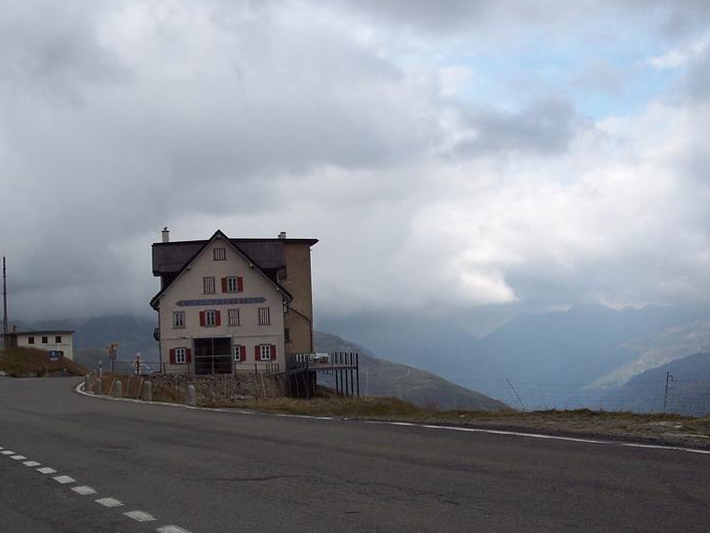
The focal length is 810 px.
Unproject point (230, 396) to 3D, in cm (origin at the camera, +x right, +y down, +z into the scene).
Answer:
(-859, 898, 5500)

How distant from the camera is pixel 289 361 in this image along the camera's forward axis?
65.5 meters

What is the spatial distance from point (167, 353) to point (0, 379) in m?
12.1

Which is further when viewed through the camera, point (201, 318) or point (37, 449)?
point (201, 318)

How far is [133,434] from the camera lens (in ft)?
52.9

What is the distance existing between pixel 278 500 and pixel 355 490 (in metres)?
0.95

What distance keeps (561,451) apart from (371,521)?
5176mm

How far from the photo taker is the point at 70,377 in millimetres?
60335

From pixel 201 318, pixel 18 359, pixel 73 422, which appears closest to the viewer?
pixel 73 422

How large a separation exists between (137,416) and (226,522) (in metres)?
15.0

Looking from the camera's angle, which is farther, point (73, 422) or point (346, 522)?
point (73, 422)

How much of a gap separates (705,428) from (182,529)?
36.0 ft

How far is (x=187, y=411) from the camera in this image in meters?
23.7

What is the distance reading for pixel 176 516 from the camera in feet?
25.6

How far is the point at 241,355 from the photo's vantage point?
199 ft

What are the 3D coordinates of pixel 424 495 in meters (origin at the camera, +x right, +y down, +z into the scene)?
(0.73, 2.42, 8.57)

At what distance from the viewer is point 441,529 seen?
23.1 ft

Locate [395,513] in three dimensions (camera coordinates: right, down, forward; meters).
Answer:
(0.38, 2.36, 7.73)

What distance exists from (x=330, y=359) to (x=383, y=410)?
120 feet

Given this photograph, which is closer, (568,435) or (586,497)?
(586,497)

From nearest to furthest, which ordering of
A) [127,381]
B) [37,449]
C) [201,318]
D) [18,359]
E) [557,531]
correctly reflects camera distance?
[557,531], [37,449], [127,381], [201,318], [18,359]

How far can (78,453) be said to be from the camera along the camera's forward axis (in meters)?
13.1

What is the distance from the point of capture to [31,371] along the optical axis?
6673 cm
